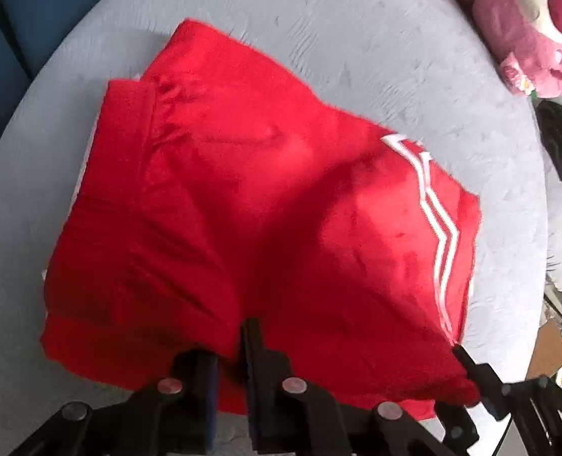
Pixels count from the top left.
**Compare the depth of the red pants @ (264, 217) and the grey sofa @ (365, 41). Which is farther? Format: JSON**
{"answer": "grey sofa"}

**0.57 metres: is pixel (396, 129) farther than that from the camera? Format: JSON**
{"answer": false}

